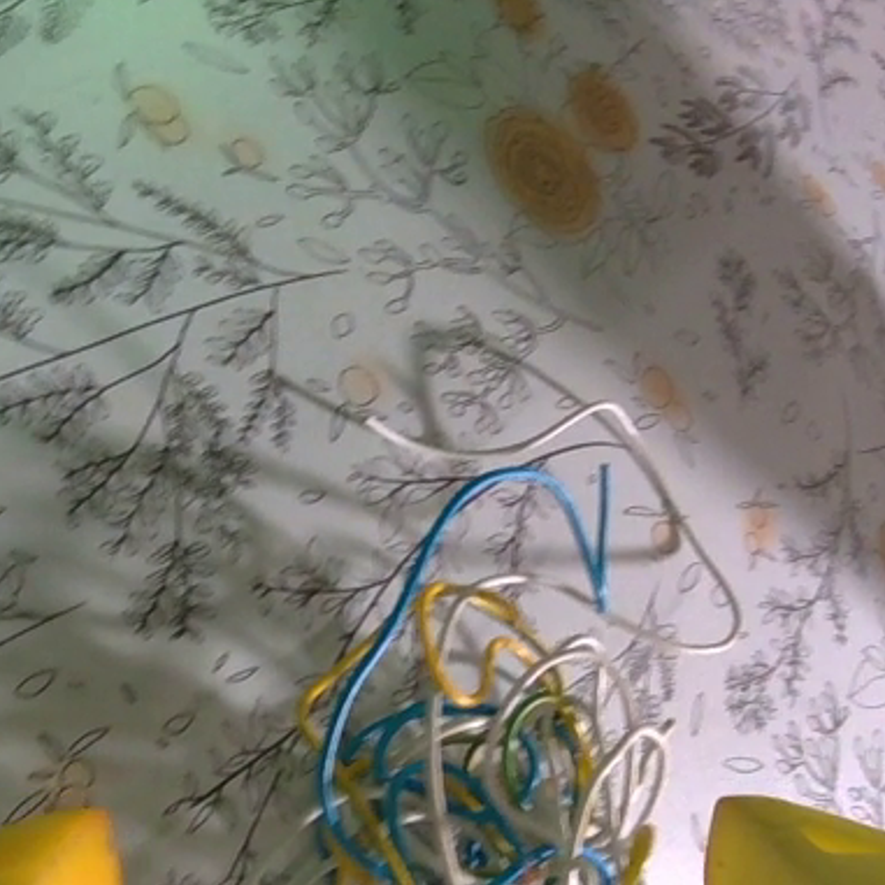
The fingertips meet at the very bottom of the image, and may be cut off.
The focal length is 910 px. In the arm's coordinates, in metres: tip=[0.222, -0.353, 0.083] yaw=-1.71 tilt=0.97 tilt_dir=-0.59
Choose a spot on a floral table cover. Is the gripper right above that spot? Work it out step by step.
Floral table cover: pixel (49, 261)
Going straight down, the gripper lands at: (197, 864)
Error right in the picture ~ -0.037 m
Error up in the picture ~ 0.100 m
Picture right, in the arm's axes = (cos(yaw), sin(yaw)) = (cos(-1.71), sin(-1.71)) = (-0.139, -0.990)
Picture up, in the arm's axes = (-sin(yaw), cos(yaw)) = (0.990, -0.139)
Move = error right * picture right + error up * picture up = -0.037 * (-0.139, -0.990) + 0.100 * (0.990, -0.139) = (0.104, 0.023) m
New position = tip + move = (0.222, -0.353) + (0.104, 0.023) = (0.326, -0.330) m
Length of the move = sqrt(0.104**2 + 0.023**2) = 0.107 m
Lined up (within 0.02 m)? 0.107 >= 0.02, so no
